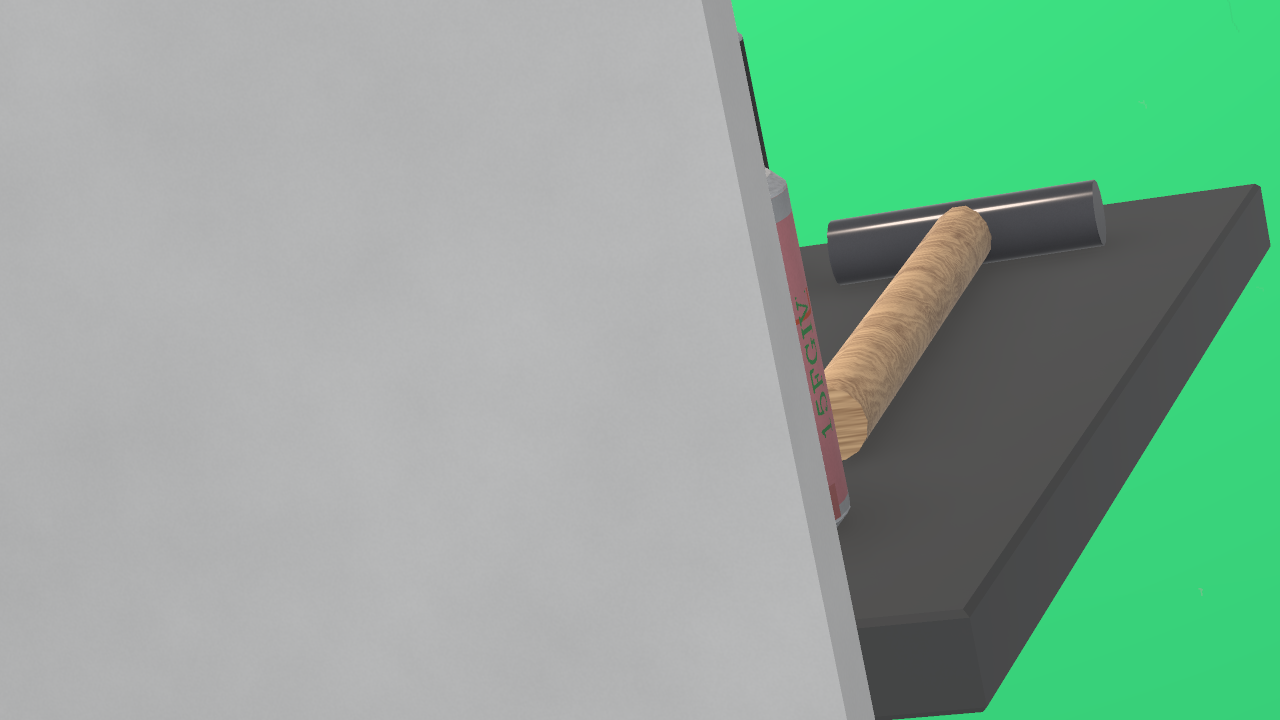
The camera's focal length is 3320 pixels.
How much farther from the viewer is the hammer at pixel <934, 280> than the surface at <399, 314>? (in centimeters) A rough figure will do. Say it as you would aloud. forty-six centimetres
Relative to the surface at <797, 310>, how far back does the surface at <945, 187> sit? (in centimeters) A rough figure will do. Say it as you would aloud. eighty-two centimetres
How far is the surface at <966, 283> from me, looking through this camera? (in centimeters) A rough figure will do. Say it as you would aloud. one hundred twenty-eight centimetres
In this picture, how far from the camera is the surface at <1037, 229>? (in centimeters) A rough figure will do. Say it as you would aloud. one hundred thirty-three centimetres
